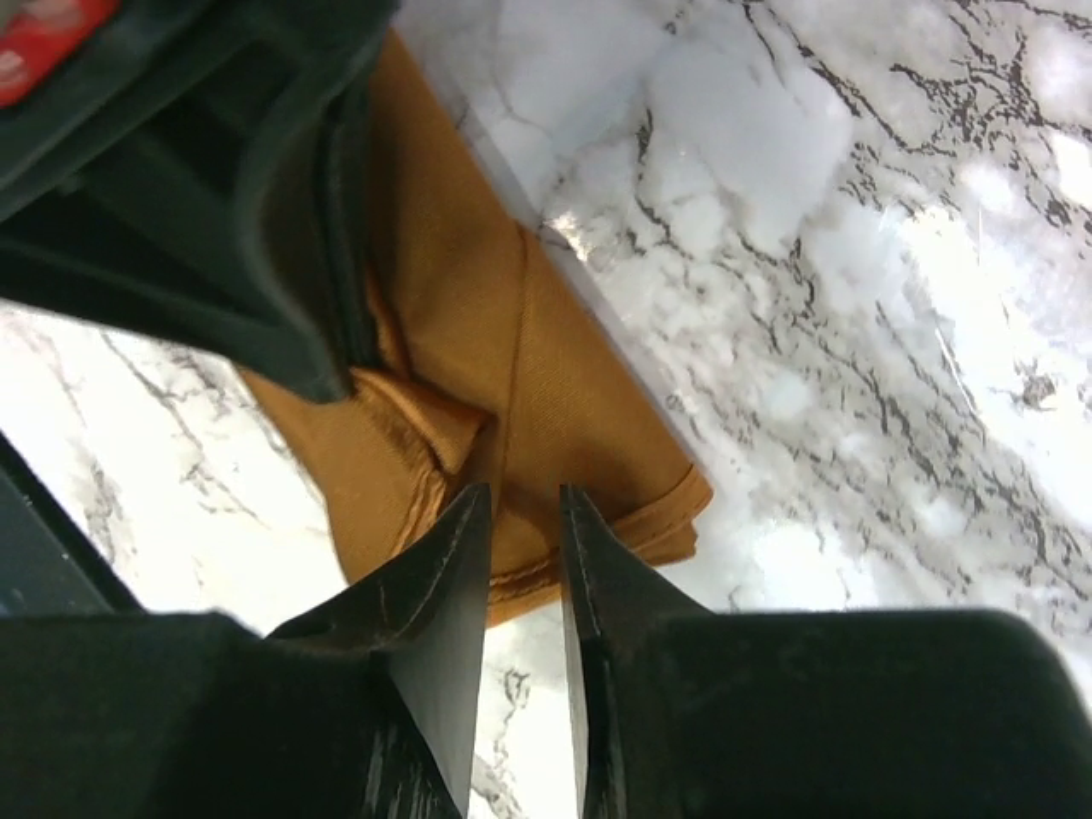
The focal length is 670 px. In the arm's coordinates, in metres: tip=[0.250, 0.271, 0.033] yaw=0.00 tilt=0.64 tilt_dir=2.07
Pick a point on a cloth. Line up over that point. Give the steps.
Cloth: at (505, 391)
Spot straight below the gripper: (540, 482)
Error right in the image ≈ -0.008 m
Error up in the image ≈ 0.022 m
Image right, in the arm's axes = (cos(yaw), sin(yaw)) = (cos(0.00), sin(0.00)) = (1.000, 0.000)
Image up, in the arm's axes = (-sin(yaw), cos(yaw)) = (0.000, 1.000)
Move = error right × image right + error up × image up = -0.008 × (1.000, 0.000) + 0.022 × (0.000, 1.000) = (-0.008, 0.022) m
Target = tip + move = (0.250, 0.271) + (-0.008, 0.022) = (0.242, 0.293) m
Distance to move = √((-0.008)² + 0.022²) = 0.023 m
Lined up before moving (within 0.02 m)? 0.023 ≥ 0.02, so no
